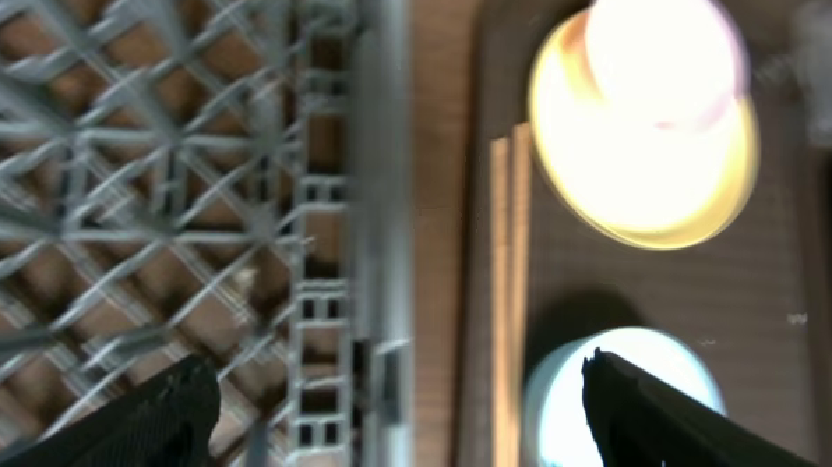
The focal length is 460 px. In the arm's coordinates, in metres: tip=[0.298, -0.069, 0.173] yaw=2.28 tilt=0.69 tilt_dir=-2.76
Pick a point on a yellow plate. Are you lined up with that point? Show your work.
Yellow plate: pixel (712, 154)
Going straight down, the gripper lands at: (318, 330)
Error right in the picture ≈ 0.297 m
Error up in the picture ≈ 0.133 m
Picture right, in the arm's axes = (cos(yaw), sin(yaw)) = (cos(2.28), sin(2.28)) = (-0.651, 0.759)
Picture up, in the arm's axes = (-sin(yaw), cos(yaw)) = (-0.759, -0.651)
Move = error right * picture right + error up * picture up = 0.297 * (-0.651, 0.759) + 0.133 * (-0.759, -0.651) = (-0.294, 0.139) m
Target = tip + move = (0.298, -0.069) + (-0.294, 0.139) = (0.004, 0.070) m
Distance to move = sqrt((-0.294)^2 + 0.139^2) = 0.325 m
Lined up (within 0.02 m)? 0.325 >= 0.02, so no
